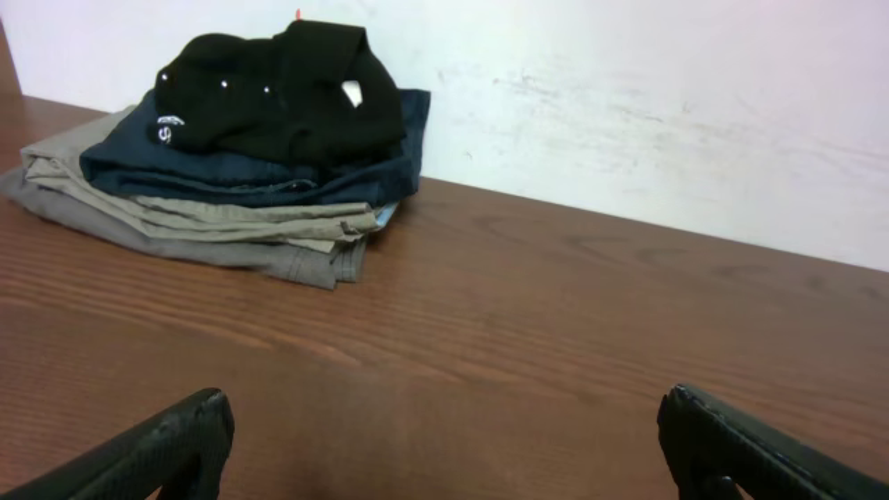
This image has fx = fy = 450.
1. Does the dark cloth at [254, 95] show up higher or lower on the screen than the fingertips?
higher
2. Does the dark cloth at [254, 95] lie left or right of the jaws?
left
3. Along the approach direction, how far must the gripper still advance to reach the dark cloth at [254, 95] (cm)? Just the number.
34.9
